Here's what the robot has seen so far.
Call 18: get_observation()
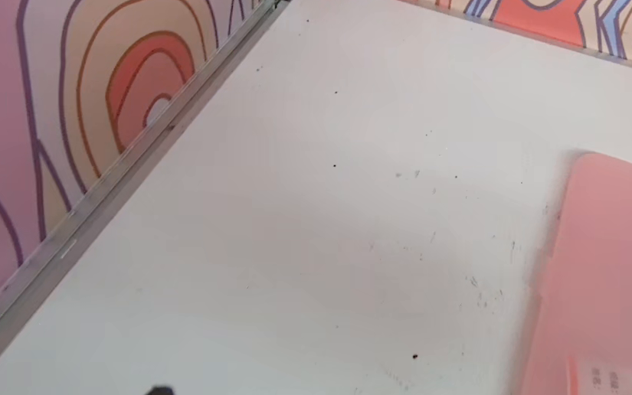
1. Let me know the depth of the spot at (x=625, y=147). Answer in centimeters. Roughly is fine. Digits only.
36
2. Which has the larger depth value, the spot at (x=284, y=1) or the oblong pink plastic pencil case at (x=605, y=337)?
spot at (x=284, y=1)
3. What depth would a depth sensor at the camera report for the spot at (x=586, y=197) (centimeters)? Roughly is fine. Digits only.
32
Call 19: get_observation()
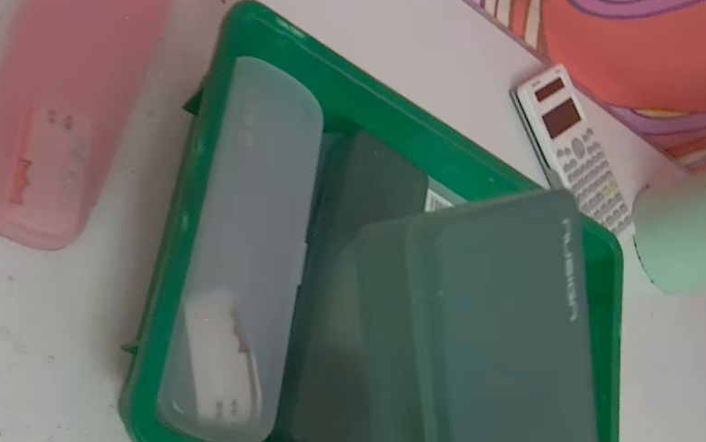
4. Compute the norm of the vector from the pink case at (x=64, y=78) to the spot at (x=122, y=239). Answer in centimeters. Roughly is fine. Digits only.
9
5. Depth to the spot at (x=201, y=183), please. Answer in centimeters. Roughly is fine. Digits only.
31
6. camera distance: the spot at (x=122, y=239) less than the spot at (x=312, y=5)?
Yes.
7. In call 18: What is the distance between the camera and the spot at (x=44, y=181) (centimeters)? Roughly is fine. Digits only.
39
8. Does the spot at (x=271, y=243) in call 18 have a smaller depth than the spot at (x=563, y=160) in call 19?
Yes.
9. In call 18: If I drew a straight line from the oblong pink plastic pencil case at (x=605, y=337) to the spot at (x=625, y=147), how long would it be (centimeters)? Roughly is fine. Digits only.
16
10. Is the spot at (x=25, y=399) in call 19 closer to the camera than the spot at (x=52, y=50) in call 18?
Yes.
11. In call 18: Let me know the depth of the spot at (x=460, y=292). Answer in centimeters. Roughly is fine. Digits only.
31
